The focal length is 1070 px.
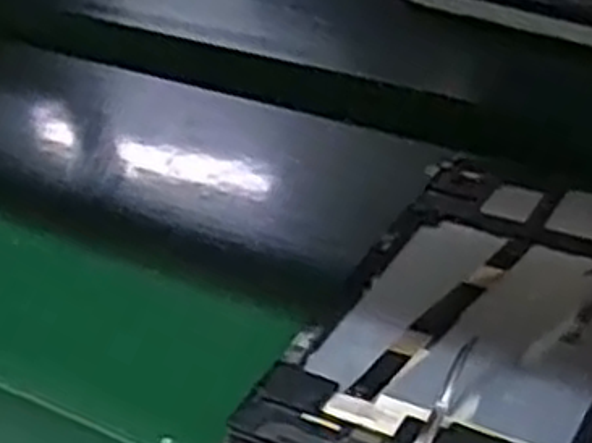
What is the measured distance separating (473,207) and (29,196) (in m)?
0.418

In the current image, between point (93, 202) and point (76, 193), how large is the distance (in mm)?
16

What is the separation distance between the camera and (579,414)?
457 millimetres

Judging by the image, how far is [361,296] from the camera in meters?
0.541

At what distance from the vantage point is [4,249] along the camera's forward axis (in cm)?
62.6

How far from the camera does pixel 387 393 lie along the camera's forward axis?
1.577 ft

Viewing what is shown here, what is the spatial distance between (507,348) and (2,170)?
0.500 meters

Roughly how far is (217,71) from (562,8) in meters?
0.431

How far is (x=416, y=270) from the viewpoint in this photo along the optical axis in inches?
21.65

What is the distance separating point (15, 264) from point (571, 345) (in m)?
0.311

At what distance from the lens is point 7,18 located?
1.151 metres

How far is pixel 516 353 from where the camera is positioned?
1.689ft

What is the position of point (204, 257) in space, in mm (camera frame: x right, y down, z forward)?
(-79, 32, 940)

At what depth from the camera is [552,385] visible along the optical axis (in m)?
0.483

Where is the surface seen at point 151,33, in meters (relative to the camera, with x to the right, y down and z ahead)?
(-0.150, -0.195, 1.145)

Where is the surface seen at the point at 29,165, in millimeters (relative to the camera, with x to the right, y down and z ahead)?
(-218, -45, 903)

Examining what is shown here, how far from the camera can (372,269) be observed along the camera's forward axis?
0.557 metres
